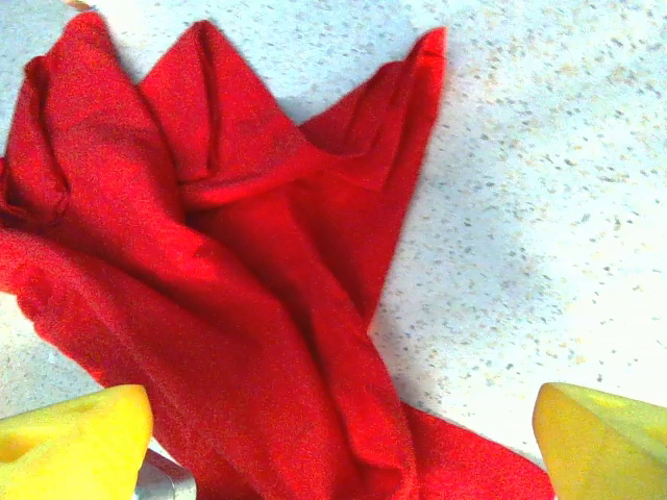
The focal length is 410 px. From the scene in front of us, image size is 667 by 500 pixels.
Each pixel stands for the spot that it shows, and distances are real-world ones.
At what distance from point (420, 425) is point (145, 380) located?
0.177 meters

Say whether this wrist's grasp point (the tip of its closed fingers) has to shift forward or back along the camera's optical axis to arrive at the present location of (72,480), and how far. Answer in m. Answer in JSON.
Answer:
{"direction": "back", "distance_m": 0.025}

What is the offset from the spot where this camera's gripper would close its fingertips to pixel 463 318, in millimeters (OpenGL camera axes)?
(62, 3, -110)

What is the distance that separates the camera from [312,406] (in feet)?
0.681

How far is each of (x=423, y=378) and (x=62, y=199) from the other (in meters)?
0.307

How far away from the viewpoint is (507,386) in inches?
7.55

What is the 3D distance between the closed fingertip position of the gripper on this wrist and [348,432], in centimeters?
12.7

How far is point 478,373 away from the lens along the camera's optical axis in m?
0.198

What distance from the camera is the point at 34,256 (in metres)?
0.289

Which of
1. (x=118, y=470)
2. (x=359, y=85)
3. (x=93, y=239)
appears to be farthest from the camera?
(x=93, y=239)

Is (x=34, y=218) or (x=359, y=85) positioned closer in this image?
(x=359, y=85)

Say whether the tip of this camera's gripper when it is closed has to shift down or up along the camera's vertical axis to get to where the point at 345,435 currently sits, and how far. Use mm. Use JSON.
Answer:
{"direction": "down", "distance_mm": 58}

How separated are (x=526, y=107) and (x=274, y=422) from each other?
0.200m

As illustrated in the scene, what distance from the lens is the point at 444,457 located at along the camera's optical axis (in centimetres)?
19.9

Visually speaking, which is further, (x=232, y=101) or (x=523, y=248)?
(x=232, y=101)

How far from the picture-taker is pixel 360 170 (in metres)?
0.220

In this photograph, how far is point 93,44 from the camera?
32.6cm

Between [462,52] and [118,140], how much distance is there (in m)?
0.234

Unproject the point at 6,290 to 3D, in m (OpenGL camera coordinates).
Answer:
(-0.278, -0.030, -0.341)

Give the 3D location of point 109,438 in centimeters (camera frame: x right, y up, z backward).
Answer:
(-4.4, -3.6, -7.9)

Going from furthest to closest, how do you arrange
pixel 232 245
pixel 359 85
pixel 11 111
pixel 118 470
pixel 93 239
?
pixel 11 111 → pixel 93 239 → pixel 232 245 → pixel 359 85 → pixel 118 470

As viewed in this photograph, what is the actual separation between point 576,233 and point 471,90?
0.089 m

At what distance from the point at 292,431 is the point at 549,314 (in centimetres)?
13.6

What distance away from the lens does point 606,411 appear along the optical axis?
7.4 cm

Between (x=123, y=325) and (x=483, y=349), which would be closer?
(x=483, y=349)

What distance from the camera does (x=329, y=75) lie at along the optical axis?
24.6cm

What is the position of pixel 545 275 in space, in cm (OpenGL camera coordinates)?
(9.8, -1.0, -18.8)
